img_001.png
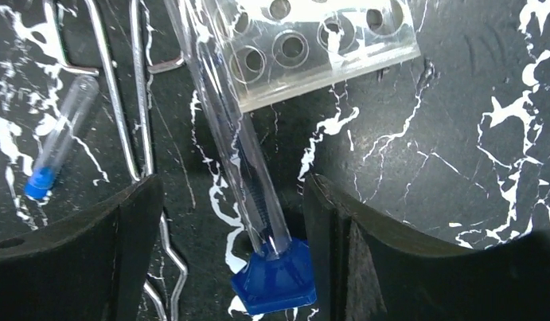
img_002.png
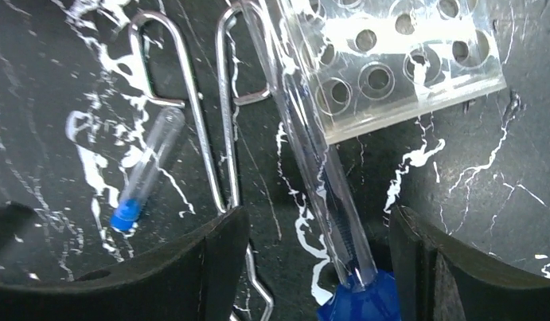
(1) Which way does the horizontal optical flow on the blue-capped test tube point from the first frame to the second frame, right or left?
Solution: right
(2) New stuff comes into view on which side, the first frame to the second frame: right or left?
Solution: left
